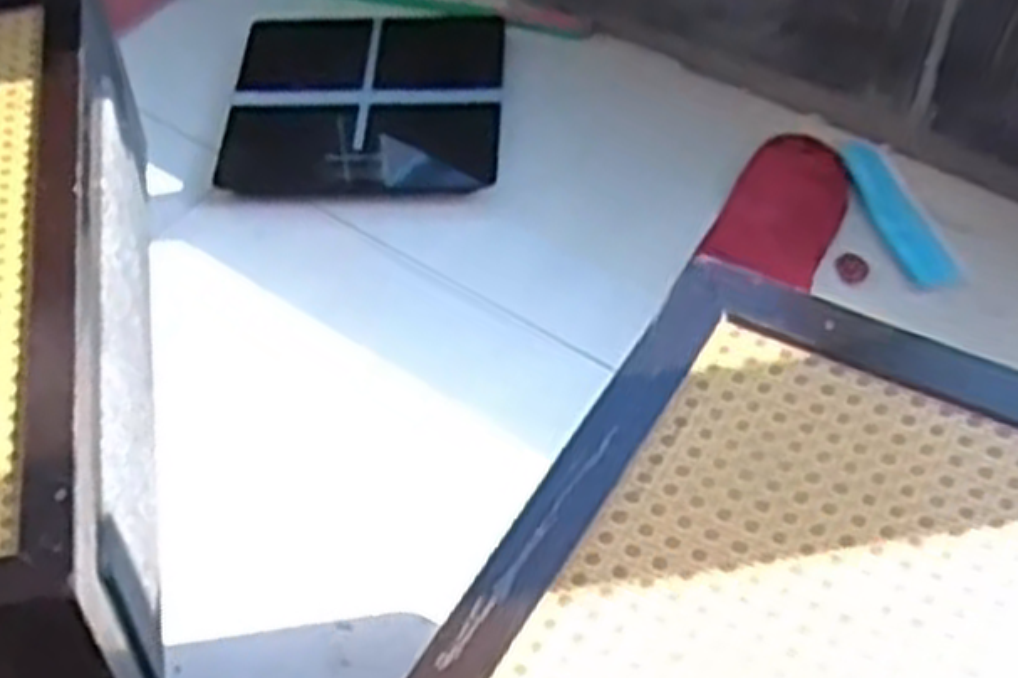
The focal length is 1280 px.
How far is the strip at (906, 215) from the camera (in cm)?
108.0
